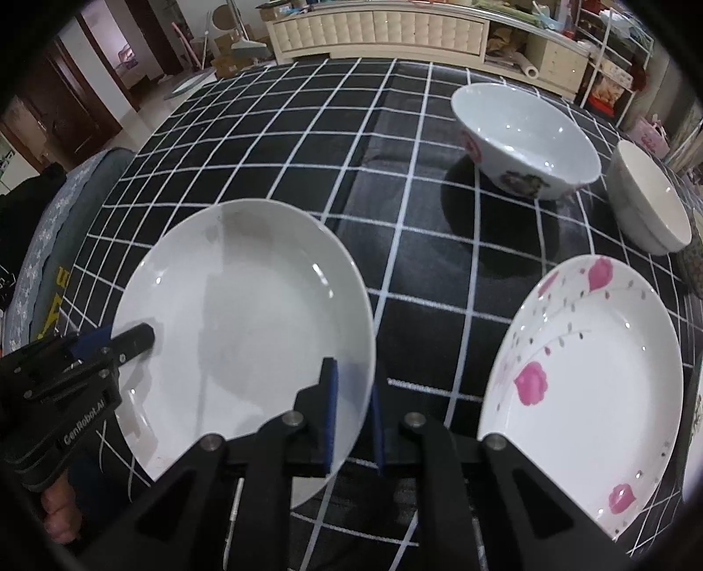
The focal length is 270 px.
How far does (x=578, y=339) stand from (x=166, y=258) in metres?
0.28

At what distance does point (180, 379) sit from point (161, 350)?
0.086ft

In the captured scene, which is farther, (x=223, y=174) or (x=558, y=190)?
(x=223, y=174)

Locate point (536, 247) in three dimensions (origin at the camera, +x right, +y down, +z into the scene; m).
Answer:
(0.129, -0.035, 0.153)

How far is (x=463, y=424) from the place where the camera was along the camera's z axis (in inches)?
4.93

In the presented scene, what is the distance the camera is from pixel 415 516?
0.11 metres

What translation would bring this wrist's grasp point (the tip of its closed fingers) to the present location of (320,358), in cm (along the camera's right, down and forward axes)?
(-1.7, -0.5, 0.7)

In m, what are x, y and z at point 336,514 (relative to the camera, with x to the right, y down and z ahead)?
(-0.009, 0.121, 0.115)

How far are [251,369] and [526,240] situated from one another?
0.648 ft

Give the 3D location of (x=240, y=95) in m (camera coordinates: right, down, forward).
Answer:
(-0.159, -0.291, 0.279)

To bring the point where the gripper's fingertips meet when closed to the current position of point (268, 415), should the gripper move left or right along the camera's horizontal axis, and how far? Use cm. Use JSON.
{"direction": "left", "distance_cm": 4.7}

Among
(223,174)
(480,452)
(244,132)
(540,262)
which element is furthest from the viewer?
(244,132)

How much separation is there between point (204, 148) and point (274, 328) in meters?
0.24

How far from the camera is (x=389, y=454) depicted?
0.07 m

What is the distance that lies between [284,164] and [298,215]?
0.327 feet

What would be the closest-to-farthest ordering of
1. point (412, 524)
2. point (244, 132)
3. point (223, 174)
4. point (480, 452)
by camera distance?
point (480, 452) → point (412, 524) → point (223, 174) → point (244, 132)

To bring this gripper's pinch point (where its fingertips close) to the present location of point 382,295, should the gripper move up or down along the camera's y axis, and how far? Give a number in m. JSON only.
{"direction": "up", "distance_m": 0.038}

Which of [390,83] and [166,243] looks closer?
[166,243]

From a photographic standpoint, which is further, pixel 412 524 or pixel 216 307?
pixel 216 307

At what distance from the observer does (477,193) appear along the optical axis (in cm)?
17.3

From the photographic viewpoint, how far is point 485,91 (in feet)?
0.48

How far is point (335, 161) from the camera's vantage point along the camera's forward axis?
19.8cm

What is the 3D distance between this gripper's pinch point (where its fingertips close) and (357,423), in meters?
0.03

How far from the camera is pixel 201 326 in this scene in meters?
0.16

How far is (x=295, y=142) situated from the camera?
0.703ft

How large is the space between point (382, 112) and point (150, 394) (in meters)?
0.31

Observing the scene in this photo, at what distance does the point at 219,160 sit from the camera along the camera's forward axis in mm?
224
